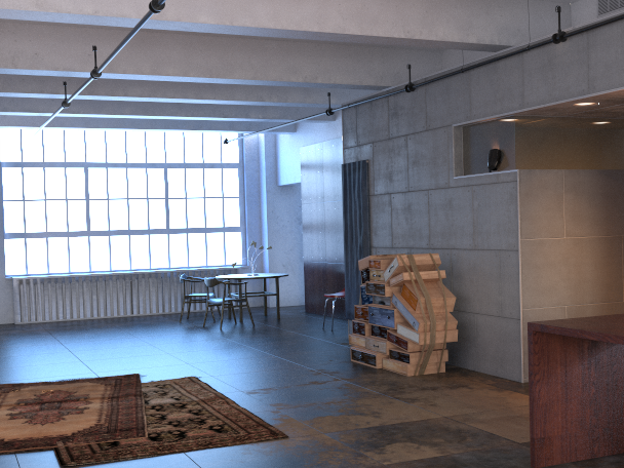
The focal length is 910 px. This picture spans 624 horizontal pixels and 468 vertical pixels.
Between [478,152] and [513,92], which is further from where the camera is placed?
[478,152]

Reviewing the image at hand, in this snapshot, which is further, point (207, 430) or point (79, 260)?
point (79, 260)

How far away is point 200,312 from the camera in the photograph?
18.2 meters

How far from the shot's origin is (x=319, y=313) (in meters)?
16.8

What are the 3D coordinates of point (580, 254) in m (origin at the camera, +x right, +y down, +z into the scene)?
(2.78, 0.21, 9.22)

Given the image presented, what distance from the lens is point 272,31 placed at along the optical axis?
8.62 meters

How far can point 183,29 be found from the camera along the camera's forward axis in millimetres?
8500

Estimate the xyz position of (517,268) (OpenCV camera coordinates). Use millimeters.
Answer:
(2066, 345, 8986)

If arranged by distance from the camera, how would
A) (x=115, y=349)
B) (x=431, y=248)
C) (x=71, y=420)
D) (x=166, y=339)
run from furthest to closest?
1. (x=166, y=339)
2. (x=115, y=349)
3. (x=431, y=248)
4. (x=71, y=420)

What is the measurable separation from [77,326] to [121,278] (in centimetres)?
183

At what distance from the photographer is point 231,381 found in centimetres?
983

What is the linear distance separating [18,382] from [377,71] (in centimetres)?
582

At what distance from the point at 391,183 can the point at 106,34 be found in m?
3.83

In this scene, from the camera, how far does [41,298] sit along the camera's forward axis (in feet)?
57.1

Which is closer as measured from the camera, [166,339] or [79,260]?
[166,339]

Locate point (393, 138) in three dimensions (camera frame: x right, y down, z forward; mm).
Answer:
(1036, -1216, 11515)

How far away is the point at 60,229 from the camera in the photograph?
17.9 meters

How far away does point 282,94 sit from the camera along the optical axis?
1347cm

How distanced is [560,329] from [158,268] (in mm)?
13778

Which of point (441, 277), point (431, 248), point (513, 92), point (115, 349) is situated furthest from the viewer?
point (115, 349)

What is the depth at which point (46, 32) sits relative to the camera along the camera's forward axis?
1054cm

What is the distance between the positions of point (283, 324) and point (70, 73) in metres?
6.13

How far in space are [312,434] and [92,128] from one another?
10675mm
